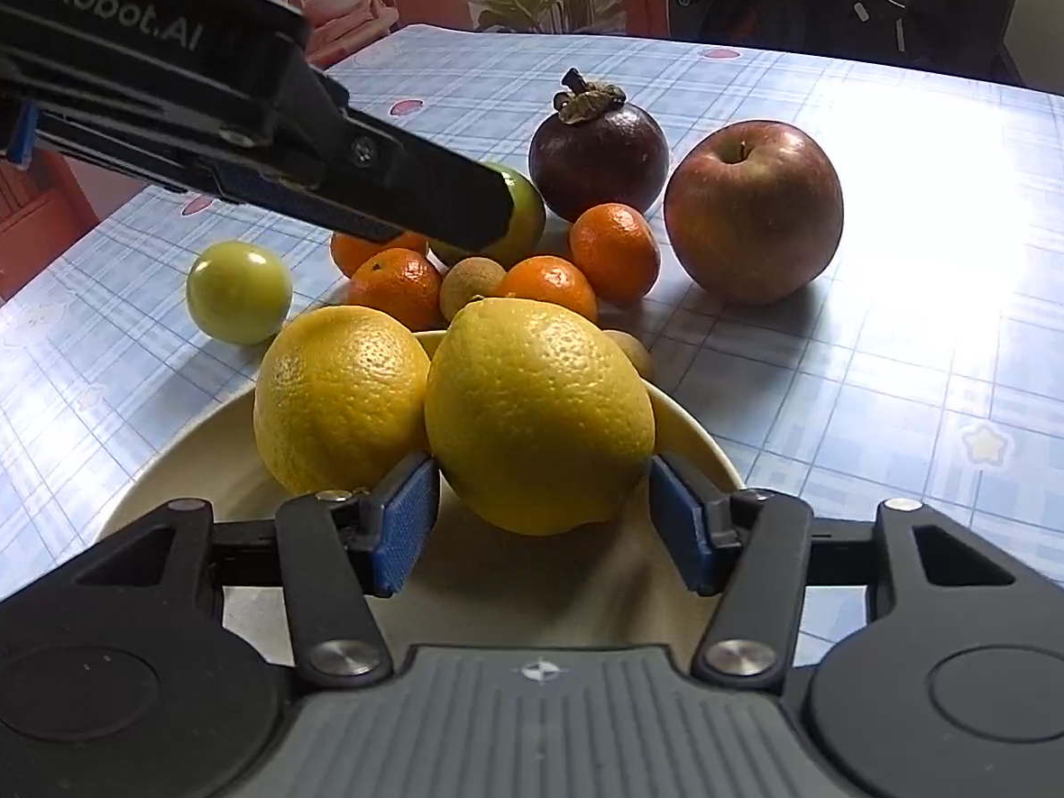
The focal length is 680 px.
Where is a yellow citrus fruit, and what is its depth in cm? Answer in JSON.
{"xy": [537, 413], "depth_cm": 13.4}
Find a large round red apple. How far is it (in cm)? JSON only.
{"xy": [753, 201], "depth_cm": 21.0}
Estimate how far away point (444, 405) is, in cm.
14.4
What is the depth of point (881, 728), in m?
0.043
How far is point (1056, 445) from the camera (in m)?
0.162
